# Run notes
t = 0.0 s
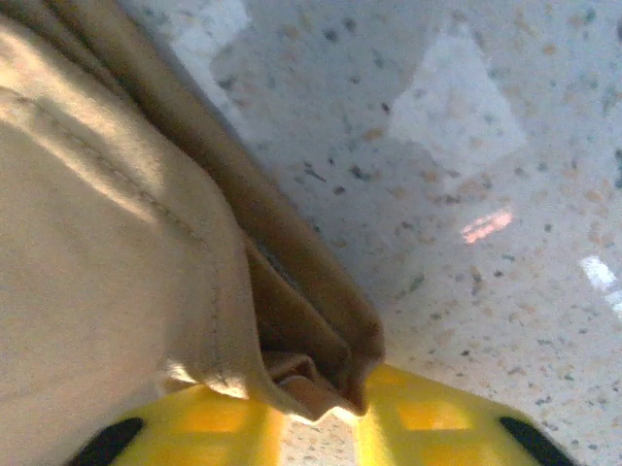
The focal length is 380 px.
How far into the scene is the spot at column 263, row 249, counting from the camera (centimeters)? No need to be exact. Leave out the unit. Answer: 8
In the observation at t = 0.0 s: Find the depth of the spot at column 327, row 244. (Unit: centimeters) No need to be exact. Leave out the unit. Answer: 8
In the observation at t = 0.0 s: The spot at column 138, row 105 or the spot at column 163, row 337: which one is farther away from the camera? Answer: spot at column 163, row 337
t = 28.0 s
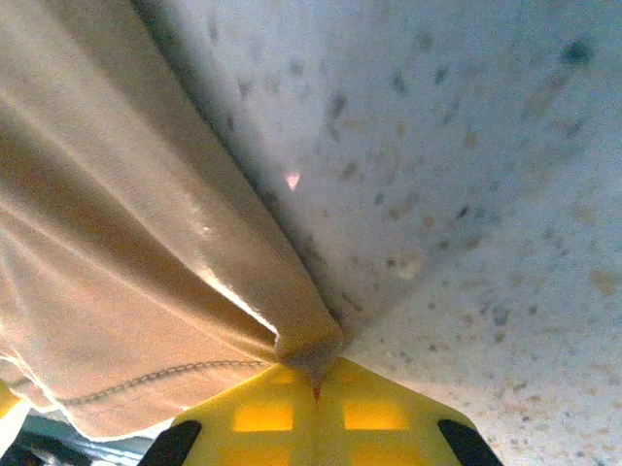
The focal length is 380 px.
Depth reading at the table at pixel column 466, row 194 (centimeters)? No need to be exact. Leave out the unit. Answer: 5
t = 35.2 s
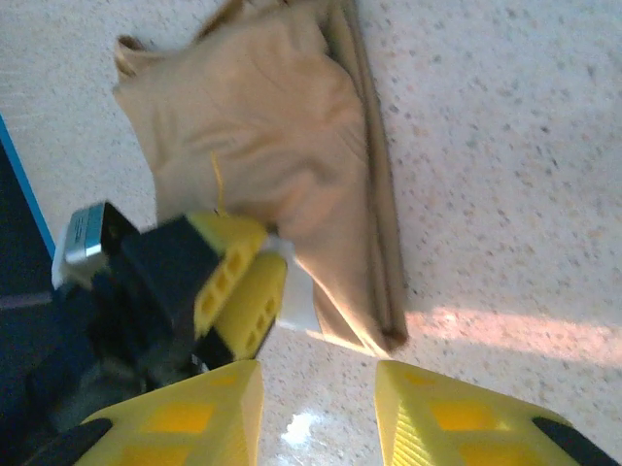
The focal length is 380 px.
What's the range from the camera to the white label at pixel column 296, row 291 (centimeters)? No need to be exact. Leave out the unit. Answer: 23
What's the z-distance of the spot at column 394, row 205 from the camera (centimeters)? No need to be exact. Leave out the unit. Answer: 20
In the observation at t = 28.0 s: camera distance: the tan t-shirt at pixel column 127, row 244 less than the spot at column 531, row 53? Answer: No.
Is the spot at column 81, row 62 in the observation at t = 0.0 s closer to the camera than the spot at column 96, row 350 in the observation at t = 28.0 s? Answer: Yes.
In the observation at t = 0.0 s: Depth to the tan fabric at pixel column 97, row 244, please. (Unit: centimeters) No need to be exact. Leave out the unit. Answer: 8
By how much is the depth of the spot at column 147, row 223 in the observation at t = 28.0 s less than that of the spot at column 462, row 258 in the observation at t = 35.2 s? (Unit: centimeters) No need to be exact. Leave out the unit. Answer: 11
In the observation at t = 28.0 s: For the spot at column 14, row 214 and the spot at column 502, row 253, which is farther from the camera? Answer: spot at column 14, row 214
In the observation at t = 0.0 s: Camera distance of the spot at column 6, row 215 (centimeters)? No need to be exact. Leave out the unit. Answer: 7
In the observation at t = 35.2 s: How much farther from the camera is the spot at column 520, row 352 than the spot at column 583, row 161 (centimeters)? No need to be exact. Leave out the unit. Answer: 4
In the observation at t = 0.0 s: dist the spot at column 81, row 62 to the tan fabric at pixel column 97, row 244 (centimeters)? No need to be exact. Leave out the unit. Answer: 3
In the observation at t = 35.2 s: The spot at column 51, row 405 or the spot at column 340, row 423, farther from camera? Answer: spot at column 340, row 423
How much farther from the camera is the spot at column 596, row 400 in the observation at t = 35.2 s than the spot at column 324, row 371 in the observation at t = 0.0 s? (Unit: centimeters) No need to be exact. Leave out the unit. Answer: 8
